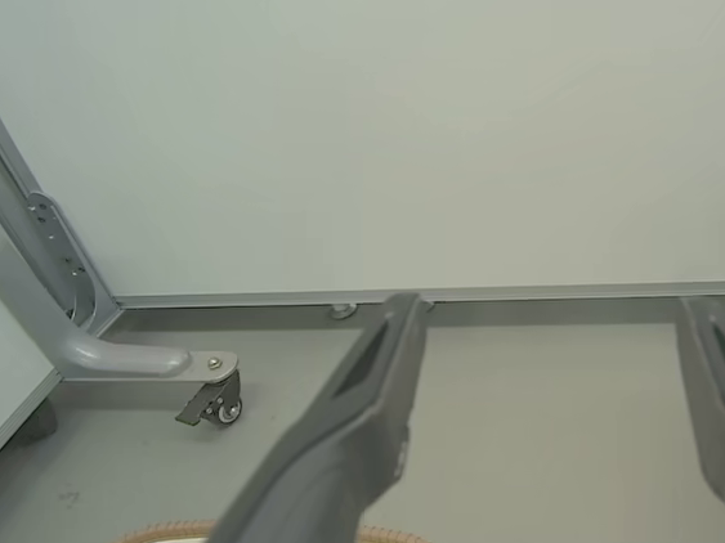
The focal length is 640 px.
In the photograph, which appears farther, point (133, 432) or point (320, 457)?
point (133, 432)

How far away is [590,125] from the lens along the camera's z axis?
60.2cm

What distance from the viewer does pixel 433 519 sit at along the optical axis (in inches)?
24.32

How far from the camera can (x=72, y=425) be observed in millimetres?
890

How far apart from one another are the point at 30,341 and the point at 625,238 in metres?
0.672

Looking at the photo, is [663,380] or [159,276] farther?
[159,276]

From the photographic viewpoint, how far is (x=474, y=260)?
744 mm

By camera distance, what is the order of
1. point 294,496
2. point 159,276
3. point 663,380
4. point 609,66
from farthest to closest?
point 159,276 → point 663,380 → point 609,66 → point 294,496

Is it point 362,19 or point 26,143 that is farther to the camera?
point 26,143

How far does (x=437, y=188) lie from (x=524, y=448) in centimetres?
29.6

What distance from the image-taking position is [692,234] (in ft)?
2.082

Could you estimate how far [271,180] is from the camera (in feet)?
2.488

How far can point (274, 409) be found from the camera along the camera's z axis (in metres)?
0.804

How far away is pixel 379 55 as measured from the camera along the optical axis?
2.064 ft

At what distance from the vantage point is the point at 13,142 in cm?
82.9

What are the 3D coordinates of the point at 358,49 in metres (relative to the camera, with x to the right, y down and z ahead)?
(-0.003, -0.217, 0.633)

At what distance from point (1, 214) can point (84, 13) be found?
24.7 cm

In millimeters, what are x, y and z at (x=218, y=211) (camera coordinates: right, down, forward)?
(-163, -71, 809)

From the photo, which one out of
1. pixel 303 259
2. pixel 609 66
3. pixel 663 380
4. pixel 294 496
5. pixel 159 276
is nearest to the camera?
pixel 294 496

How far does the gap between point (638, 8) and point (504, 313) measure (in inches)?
16.84

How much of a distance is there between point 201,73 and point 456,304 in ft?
1.372

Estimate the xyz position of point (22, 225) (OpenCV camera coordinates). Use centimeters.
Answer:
(-37.9, -5.3, 83.3)

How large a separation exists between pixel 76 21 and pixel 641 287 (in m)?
0.662
